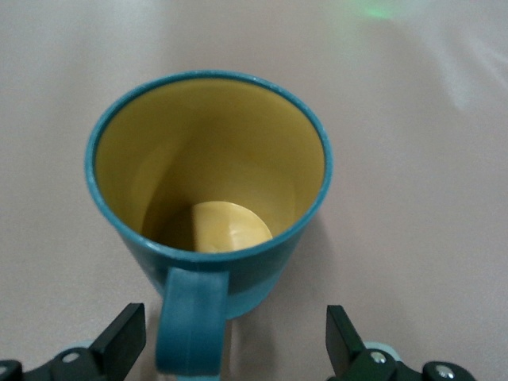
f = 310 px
In cm, what is the displacement from the camera's optical center to the handle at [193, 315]? Use the axes x right, y down, z forward. Answer: (-1.7, 3.3, 8.3)
How far is the cup from the fingertips along the camera's axes (x right, y down, z forward)? Express x, y, z in cm as the signed offset from the fingertips to it. Answer: (-1.5, -7.9, -0.2)
